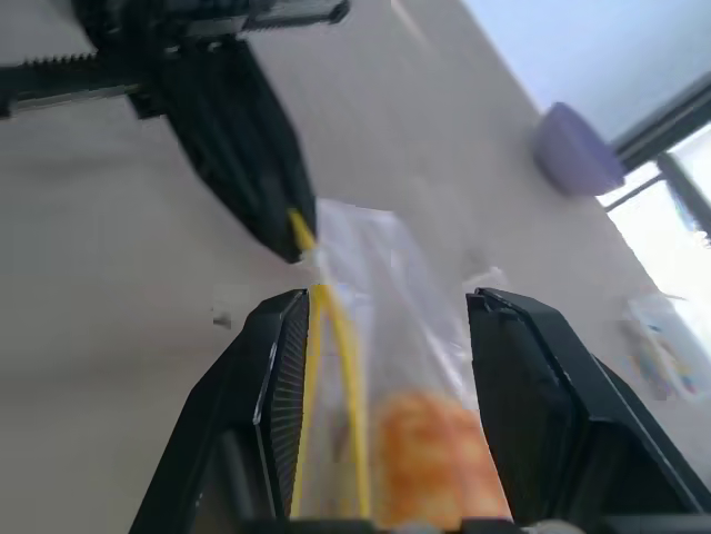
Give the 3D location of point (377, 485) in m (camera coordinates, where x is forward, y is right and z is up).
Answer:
(0.179, 0.011, -0.089)

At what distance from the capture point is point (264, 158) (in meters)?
0.149

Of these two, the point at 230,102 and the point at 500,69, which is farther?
the point at 500,69

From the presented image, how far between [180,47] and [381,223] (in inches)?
6.52

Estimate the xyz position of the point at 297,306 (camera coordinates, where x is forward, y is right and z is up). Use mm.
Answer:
(90, -11, -8)

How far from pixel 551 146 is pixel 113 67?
1.622 feet

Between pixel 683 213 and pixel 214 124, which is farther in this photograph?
pixel 683 213

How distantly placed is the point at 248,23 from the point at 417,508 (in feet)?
0.599

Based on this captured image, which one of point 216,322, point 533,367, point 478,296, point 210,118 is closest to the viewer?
point 533,367

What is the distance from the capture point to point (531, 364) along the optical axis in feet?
0.222

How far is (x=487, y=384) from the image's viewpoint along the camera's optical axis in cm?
8.7

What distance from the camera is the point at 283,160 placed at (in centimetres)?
15.3

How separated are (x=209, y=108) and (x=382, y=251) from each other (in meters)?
0.147

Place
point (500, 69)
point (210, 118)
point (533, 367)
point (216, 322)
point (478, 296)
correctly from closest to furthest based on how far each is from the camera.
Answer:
point (533, 367) → point (478, 296) → point (210, 118) → point (216, 322) → point (500, 69)

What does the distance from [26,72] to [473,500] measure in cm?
20.8

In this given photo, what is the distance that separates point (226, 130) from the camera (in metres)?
0.143

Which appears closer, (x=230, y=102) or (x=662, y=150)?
(x=230, y=102)

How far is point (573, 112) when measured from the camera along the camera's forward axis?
0.556 meters

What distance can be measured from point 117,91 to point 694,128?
0.886m

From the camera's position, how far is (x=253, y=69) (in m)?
0.152

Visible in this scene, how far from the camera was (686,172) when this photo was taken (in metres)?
0.774

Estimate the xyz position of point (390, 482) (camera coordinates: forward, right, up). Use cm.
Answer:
(17.5, 1.6, -8.5)

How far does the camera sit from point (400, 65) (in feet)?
1.442
